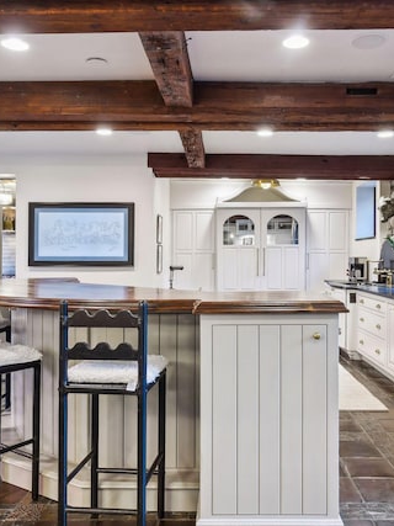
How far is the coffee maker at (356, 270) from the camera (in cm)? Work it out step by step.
Endpoints: (357, 256), (357, 281)
Physical size: about 34.2 cm
Apparent size = 281 - 256 = 25 px
Focal length: about 460 px
Distance = focal length * physical size / apparent size = 460 * 34.2 / 25 = 629.3 cm
